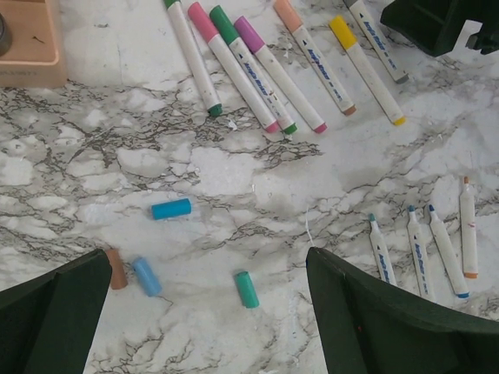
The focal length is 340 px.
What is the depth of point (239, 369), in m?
0.300
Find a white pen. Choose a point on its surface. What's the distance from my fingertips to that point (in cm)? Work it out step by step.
Where the fingertips would meet: at (207, 255), depth: about 14.9 cm
White pen: at (459, 286), depth: about 36.7 cm
Forward = object depth - fingertip depth = 36.7 - 14.9 = 21.8 cm
Right of the fingertips: about 26.3 cm
Down from the fingertips: about 6.1 cm
Straight-line distance = sqrt(forward^2 + right^2 + down^2) = sqrt(21.8^2 + 26.3^2 + 6.1^2) = 34.7 cm
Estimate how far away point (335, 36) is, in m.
0.325
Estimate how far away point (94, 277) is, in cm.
13.1
